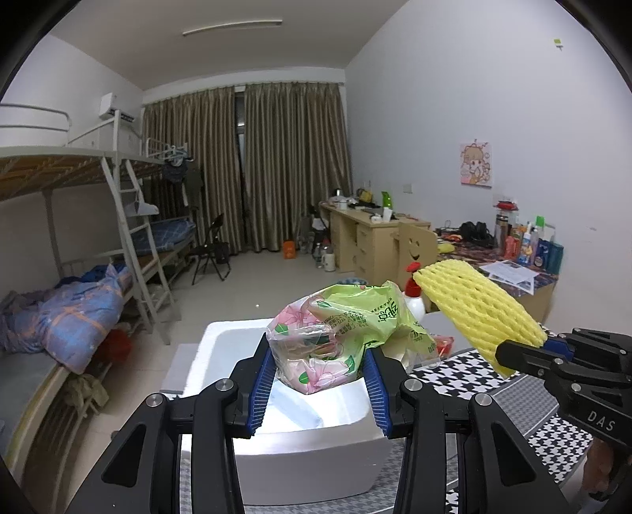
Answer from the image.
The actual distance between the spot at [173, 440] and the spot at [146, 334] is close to two hundred twenty-one centimetres.
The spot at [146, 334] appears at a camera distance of one hundred sixty-eight centimetres.
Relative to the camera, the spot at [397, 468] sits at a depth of twenty-three centimetres.
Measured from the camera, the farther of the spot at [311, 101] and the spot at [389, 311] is the spot at [311, 101].
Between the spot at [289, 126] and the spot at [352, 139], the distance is ninety-nine centimetres.
